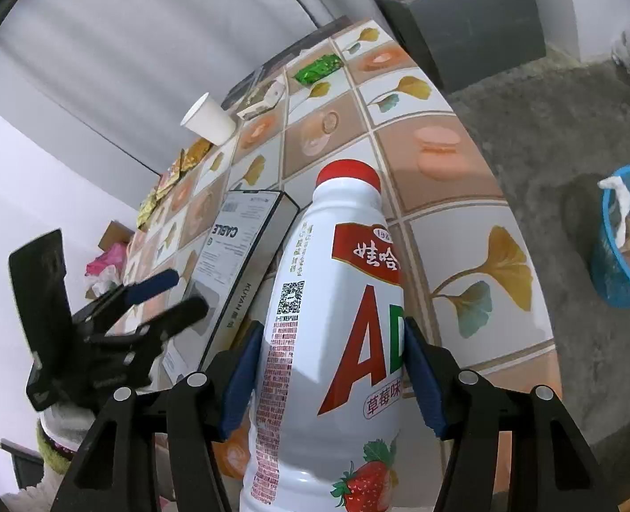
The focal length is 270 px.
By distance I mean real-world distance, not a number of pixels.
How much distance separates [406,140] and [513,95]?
2.771 feet

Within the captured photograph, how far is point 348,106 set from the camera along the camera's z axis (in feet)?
0.868

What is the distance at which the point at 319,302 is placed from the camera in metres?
0.099

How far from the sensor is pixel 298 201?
0.242m

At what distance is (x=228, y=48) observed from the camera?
2.870 ft

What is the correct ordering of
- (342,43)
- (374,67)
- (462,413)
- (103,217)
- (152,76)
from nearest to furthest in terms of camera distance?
(462,413), (374,67), (342,43), (152,76), (103,217)

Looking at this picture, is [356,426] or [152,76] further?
[152,76]

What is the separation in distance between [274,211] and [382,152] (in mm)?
100

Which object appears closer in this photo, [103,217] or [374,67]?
[374,67]

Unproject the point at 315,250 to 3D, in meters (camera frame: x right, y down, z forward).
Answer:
(0.000, -0.002, 0.110)

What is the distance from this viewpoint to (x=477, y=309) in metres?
0.124

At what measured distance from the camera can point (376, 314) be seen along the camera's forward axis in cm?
9.9

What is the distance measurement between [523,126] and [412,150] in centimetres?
72.7

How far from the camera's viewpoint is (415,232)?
164 mm

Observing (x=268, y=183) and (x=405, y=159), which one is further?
(x=268, y=183)

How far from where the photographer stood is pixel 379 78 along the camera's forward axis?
0.254m

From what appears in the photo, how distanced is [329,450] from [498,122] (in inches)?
35.98

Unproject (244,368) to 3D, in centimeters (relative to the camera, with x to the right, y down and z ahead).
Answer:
(-2.6, 4.1, 9.2)

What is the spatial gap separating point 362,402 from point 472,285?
9.0 cm

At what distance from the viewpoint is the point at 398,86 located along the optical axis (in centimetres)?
23.2

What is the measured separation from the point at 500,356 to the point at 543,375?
2.8 centimetres

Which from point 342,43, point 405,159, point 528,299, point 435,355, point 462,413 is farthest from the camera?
point 342,43

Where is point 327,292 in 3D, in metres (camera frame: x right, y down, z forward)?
(0.004, 0.013, 0.100)
